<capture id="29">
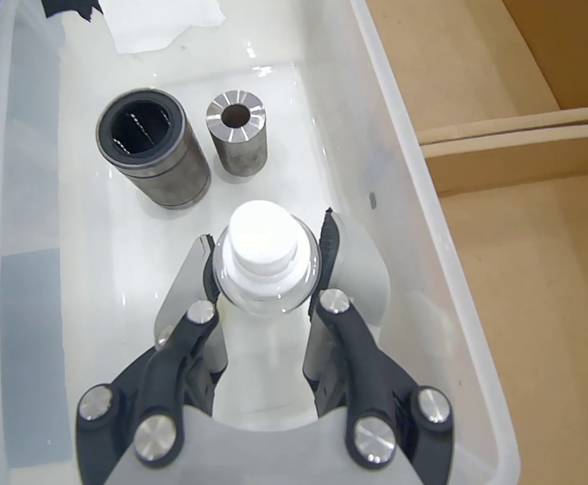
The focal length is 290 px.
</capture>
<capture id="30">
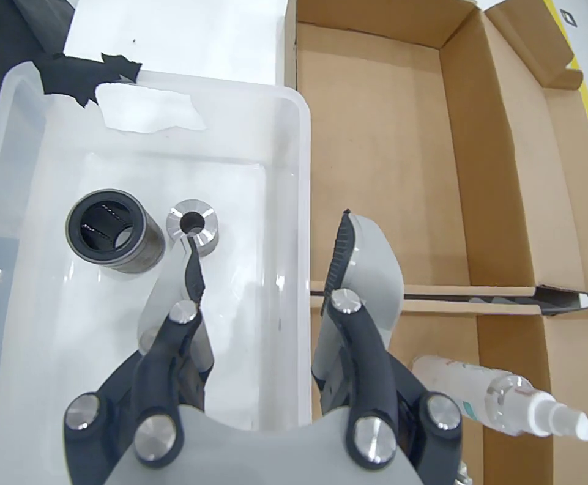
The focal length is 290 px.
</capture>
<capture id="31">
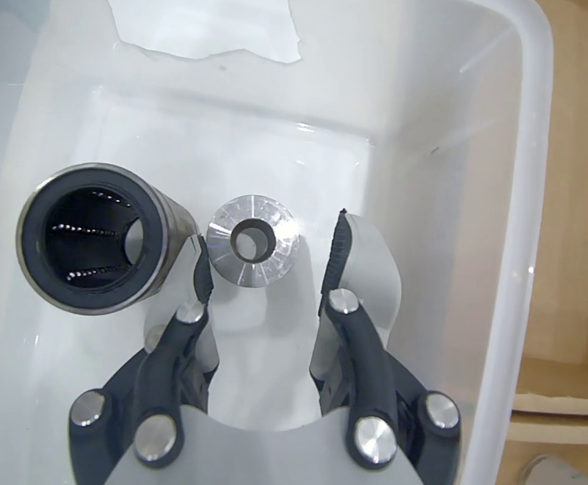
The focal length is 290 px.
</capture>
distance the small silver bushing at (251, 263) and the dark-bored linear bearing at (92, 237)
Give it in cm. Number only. 7.0
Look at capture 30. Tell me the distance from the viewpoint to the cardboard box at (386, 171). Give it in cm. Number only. 31.6
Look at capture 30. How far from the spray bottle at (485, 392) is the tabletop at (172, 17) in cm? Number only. 45.1
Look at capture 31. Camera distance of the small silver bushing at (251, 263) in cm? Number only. 11.8
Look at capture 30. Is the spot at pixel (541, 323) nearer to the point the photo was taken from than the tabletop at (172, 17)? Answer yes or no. yes
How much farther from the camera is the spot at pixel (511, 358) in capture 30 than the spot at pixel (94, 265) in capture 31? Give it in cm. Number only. 14.7
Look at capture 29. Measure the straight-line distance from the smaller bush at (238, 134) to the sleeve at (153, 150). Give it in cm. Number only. 5.1
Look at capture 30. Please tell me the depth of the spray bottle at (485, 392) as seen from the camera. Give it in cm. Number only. 19.9
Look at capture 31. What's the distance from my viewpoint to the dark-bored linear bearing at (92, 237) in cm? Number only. 12.1
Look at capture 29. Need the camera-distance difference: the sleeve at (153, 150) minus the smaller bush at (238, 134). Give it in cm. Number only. -2.5
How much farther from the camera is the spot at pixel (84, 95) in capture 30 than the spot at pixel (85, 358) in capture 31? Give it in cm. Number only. 3.3
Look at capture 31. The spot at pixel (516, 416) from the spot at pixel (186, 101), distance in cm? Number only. 22.1
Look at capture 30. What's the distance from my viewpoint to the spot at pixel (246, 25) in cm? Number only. 31.8
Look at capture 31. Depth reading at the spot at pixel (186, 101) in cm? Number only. 16.4
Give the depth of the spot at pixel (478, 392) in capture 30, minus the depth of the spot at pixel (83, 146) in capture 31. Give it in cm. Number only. 4.6
